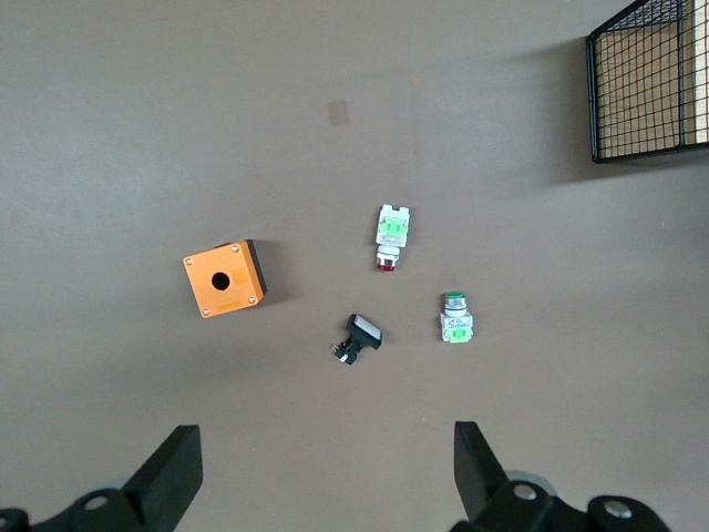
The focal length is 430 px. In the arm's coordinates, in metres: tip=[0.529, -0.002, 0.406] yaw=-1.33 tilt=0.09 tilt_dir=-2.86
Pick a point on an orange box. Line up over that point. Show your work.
Orange box: pixel (225, 274)
Where the gripper would land: (349, 262)
Offset right in the picture ~ -0.146 m
Offset up in the picture ~ -0.001 m
Picture right, in the arm's axes = (cos(yaw), sin(yaw)) = (cos(-1.33), sin(-1.33)) = (0.238, -0.971)
Picture up, in the arm's axes = (-sin(yaw), cos(yaw)) = (0.971, 0.238)
Move = offset right * picture right + offset up * picture up = -0.146 * (0.238, -0.971) + (-0.001) * (0.971, 0.238) = (-0.036, 0.142) m
New position = tip + move = (0.529, -0.002) + (-0.036, 0.142) = (0.493, 0.140) m
Length of the move = sqrt((-0.036)**2 + 0.142**2) = 0.146 m
Lined up already (within 0.02 m)? 0.146 >= 0.02, so no
